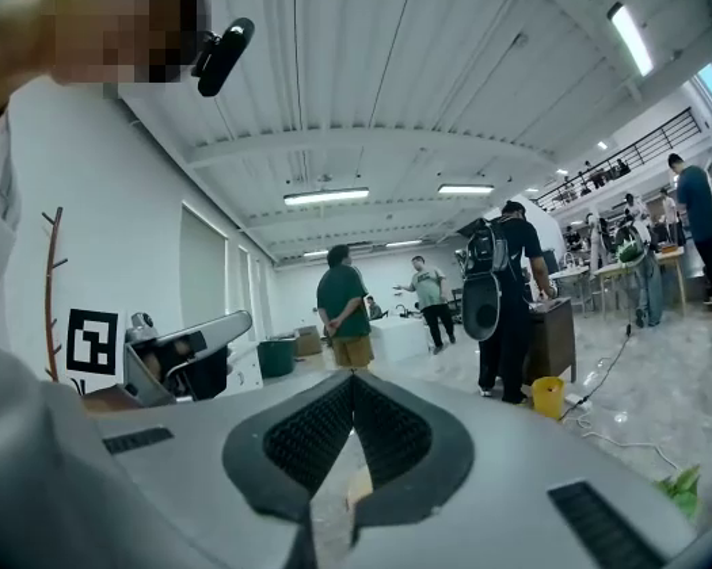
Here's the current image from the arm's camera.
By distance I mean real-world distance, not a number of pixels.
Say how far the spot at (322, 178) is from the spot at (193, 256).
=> 1.91 m
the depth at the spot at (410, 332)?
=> 3.40 m
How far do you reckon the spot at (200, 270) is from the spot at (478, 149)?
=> 4.11 m
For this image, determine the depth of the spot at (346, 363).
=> 1.95 m
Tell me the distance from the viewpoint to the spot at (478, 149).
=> 2.22 m
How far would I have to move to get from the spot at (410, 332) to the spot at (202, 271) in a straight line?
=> 3.29 m
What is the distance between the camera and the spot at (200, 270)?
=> 2.32 m
